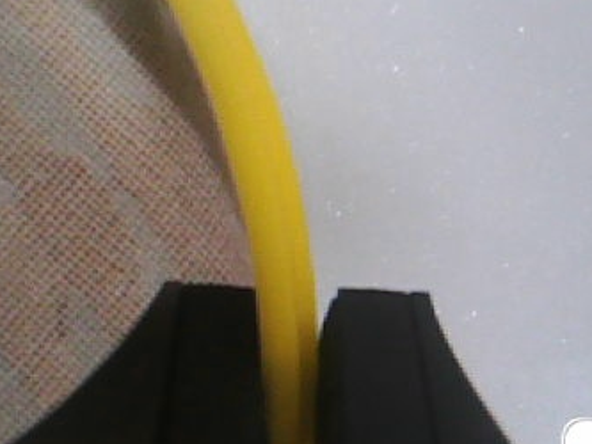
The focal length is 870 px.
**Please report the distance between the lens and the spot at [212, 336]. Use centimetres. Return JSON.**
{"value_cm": 10.3}

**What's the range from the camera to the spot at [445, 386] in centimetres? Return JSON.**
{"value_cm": 9.6}

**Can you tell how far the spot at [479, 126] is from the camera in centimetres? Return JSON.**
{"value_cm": 18.0}

